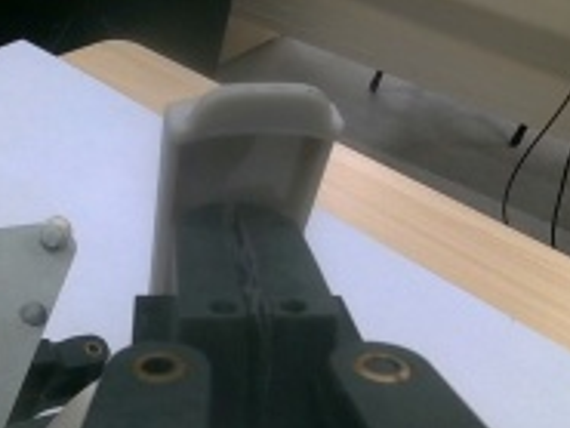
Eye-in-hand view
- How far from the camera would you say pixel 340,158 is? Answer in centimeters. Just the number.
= 47.9
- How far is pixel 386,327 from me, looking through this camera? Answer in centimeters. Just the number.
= 32.4
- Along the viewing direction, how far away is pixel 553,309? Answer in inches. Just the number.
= 15.5
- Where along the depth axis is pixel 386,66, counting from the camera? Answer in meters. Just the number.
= 1.512
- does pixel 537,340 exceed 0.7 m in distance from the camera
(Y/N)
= N
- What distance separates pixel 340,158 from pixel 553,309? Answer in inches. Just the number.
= 6.5
